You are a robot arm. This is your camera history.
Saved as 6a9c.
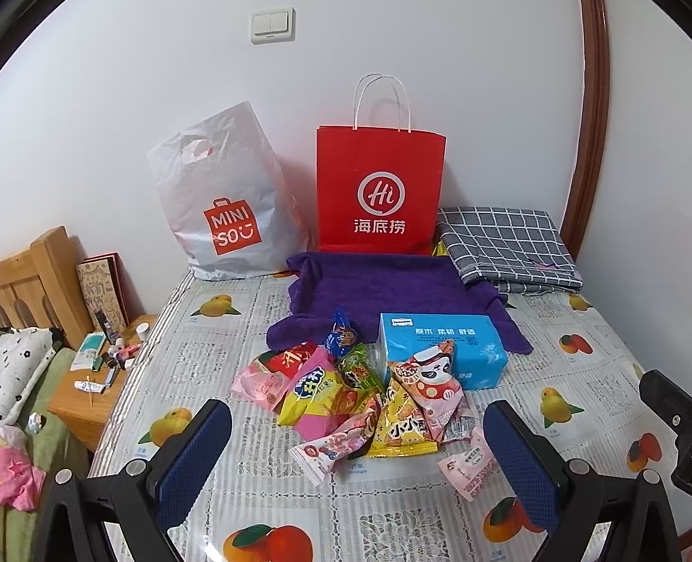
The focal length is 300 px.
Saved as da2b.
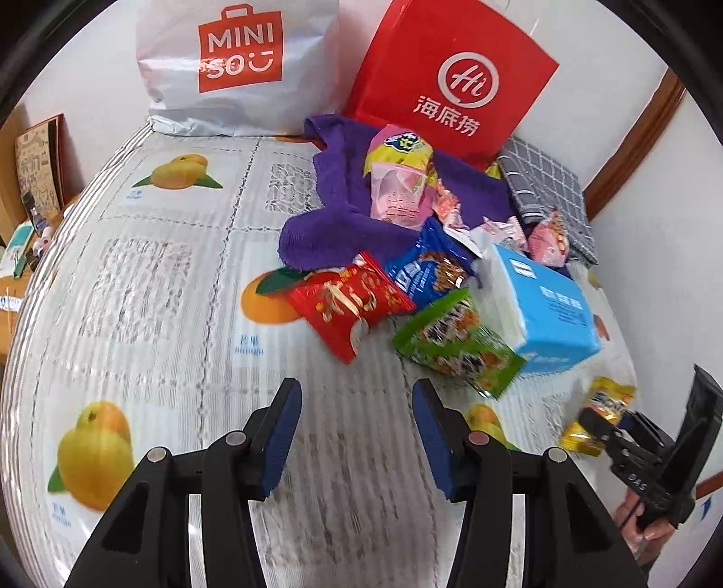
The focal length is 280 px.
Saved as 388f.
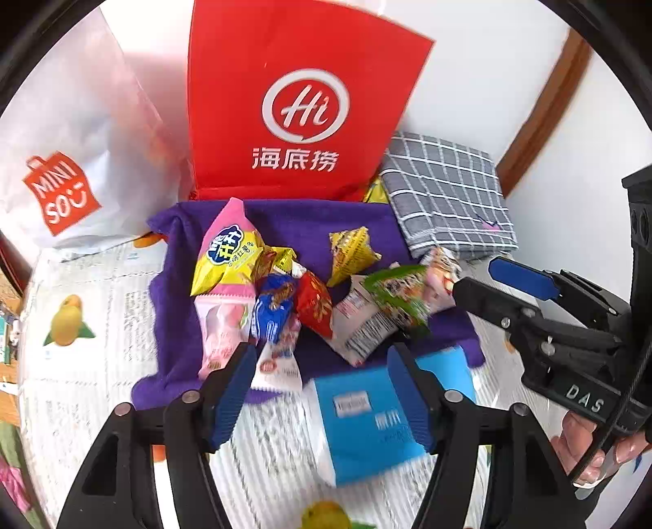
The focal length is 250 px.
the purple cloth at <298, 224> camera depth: 30.6 cm
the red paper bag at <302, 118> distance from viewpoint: 20.6 cm
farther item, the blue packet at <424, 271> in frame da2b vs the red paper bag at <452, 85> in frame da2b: the red paper bag
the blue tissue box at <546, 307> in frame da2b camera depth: 17.8 cm
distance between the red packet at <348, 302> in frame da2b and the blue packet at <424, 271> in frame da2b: 6.3 cm
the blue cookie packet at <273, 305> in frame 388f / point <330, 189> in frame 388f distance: 17.8 cm
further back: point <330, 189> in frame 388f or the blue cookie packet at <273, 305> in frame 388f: point <330, 189> in frame 388f
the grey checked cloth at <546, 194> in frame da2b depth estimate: 39.6 cm
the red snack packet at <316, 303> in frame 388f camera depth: 21.7 cm
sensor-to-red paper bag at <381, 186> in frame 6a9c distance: 52.0 cm
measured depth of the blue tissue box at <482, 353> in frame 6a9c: 32.5 cm
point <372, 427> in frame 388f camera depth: 15.8 cm
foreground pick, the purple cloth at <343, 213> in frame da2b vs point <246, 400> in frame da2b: point <246, 400> in frame da2b
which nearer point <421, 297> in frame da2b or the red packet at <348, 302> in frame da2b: the red packet at <348, 302> in frame da2b
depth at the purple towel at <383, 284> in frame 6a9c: 54.6 cm
